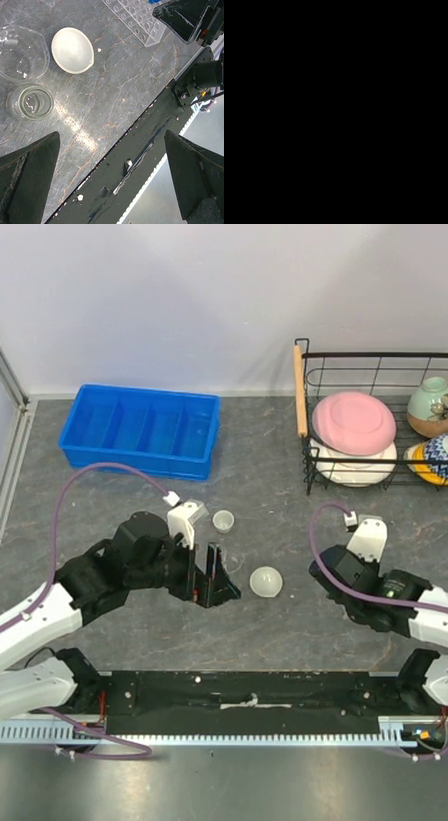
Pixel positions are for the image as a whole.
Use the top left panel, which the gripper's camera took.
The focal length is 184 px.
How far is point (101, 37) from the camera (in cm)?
31.6
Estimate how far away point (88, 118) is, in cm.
30.8
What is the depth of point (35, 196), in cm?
10.2
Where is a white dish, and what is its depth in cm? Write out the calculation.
Position in the image: (72, 49)
Edges: (61, 29), (83, 72)
Size in the image = √((83 − 61)² + (72 − 29)²) = 48 px
Real size ≈ 6.5 cm
Depth = focal length × real size ÷ size in the image = 184 × 6.5 ÷ 48 = 24.9 cm
